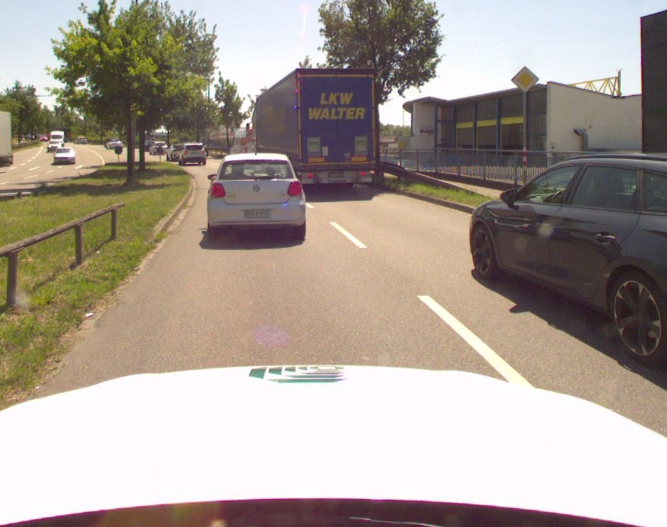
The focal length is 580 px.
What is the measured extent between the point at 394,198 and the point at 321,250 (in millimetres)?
8708

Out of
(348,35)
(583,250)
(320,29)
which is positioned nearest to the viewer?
(583,250)

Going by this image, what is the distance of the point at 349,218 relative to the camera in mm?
12596

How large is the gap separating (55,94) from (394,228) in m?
16.8

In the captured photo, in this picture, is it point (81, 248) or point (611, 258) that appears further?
point (81, 248)

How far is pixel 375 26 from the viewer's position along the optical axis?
21.0 m

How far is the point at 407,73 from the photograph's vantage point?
22.9 meters

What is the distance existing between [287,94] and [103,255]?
38.2 feet

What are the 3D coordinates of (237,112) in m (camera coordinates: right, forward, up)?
(-9.89, 57.35, 15.06)

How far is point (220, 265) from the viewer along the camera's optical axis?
7870mm

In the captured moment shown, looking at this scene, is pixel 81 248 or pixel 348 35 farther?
pixel 348 35

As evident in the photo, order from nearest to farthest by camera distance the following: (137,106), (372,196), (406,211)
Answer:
(406,211) → (372,196) → (137,106)

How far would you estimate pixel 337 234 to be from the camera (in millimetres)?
10357

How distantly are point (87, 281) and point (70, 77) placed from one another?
16.9 meters

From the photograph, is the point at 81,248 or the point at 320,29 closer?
the point at 81,248

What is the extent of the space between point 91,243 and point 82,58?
1345 cm

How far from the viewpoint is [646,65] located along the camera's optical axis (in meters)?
23.8

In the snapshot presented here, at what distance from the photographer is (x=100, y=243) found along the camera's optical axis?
872cm

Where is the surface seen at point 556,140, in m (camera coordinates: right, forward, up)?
(13.68, 36.53, 7.58)

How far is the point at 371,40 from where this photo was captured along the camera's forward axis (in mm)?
22058

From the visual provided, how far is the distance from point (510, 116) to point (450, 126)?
8.34 metres

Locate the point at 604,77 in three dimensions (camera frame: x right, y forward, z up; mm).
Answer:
(17769, 38435, 12148)

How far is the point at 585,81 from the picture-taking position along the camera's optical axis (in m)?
40.0
